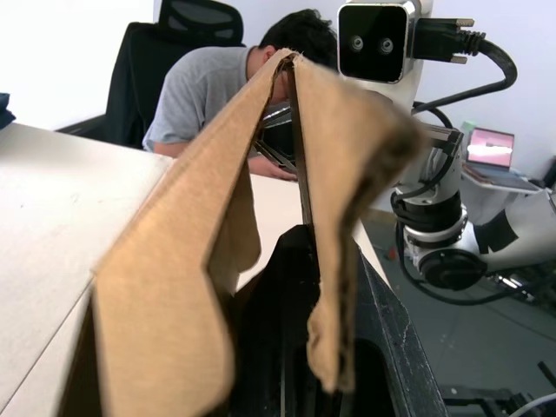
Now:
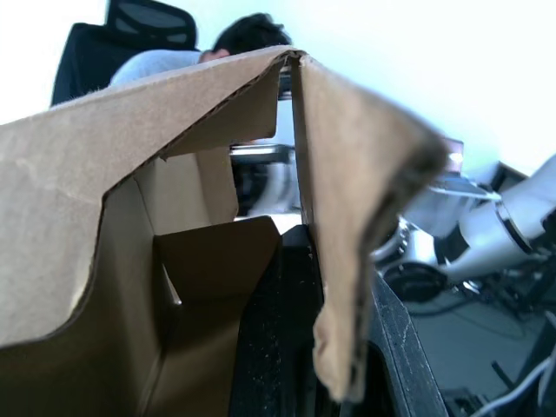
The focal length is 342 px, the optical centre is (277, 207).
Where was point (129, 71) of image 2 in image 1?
[182, 68]
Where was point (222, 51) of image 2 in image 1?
[269, 48]
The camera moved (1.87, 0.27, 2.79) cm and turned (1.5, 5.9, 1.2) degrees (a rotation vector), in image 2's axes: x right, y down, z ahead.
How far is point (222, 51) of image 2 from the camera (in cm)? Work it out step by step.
In image 1: (269, 48)
Lens distortion: small
With the camera's turn undone = (269, 48) rotated by (-1.5, -5.9, -1.2) degrees = (231, 58)
Disparity in x = 231 - 222 = 9 px, too small to triangulate
Estimated depth ≈ 89.4 cm
